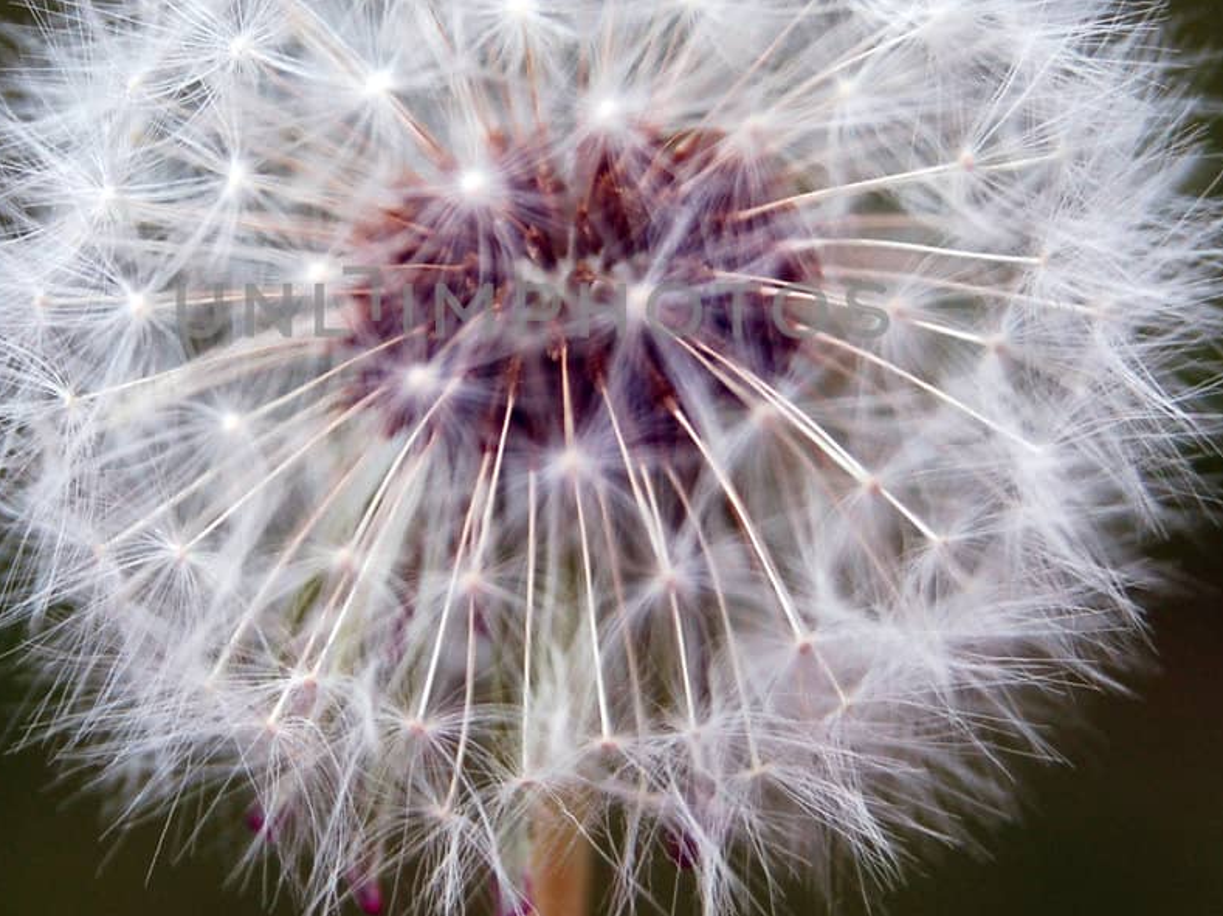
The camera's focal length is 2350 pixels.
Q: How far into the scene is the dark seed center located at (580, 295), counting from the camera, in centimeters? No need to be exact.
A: ~7 cm
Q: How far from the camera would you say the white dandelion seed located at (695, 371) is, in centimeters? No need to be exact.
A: ~7 cm
